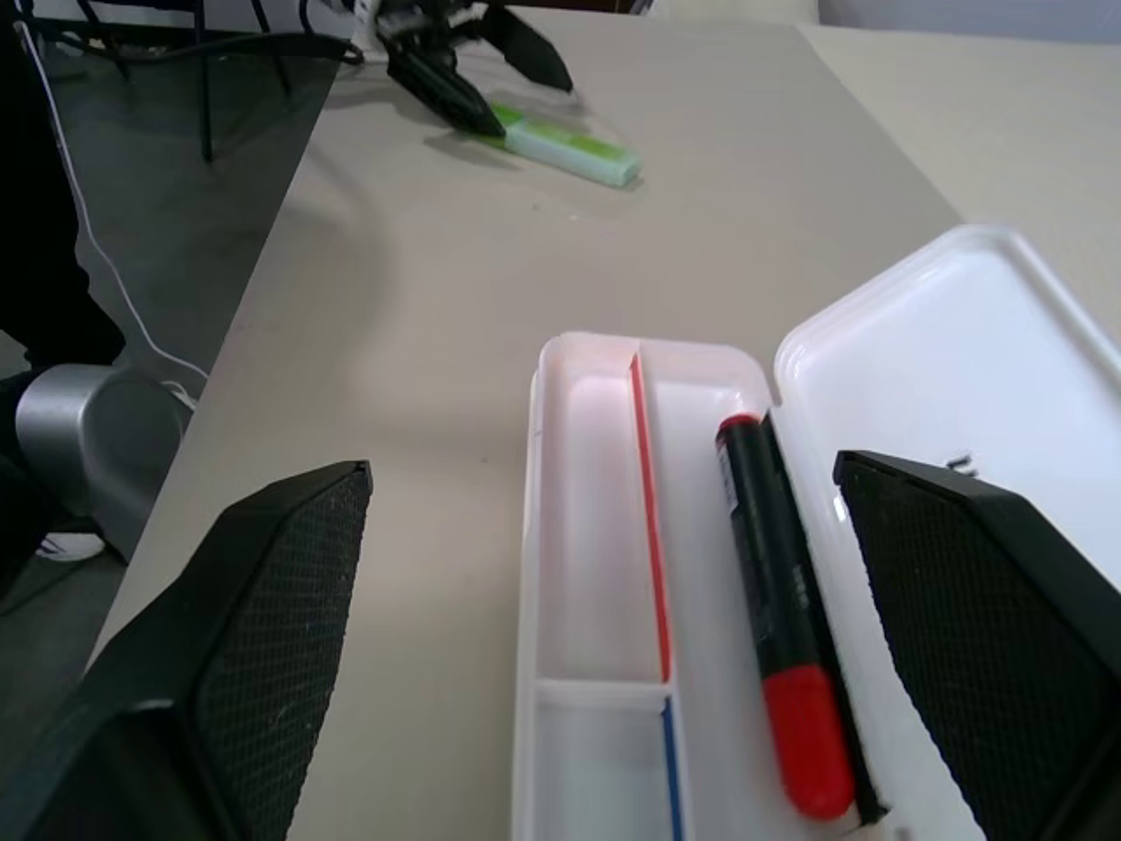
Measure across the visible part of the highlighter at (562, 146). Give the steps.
Physical size ≈ 8.4 cm
Edges: (503, 126), (637, 173)
Apparent size = √((637 - 503)² + (173 - 126)²) = 142 px
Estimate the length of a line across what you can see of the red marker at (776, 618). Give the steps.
Physical size ≈ 1.7 cm
Edges: (752, 624), (808, 612)
Apparent size = √((808 - 752)² + (624 - 612)²) = 57 px
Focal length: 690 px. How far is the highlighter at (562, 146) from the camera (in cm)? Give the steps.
Distance from the camera = focal length · physical size / apparent size = 690 · 8.4 / 142 = 40.8 cm
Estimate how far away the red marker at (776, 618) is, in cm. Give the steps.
Distance from the camera = focal length · physical size / apparent size = 690 · 1.7 / 57 = 20.6 cm
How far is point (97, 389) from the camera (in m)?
0.379
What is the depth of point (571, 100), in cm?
47.5
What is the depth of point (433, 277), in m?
0.320
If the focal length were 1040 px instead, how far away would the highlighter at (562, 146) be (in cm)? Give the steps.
Distance from the camera = focal length · physical size / apparent size = 1040 · 8.4 / 142 = 61.5 cm
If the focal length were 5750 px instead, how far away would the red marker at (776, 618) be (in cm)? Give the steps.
Distance from the camera = focal length · physical size / apparent size = 5750 · 1.7 / 57 = 171.5 cm
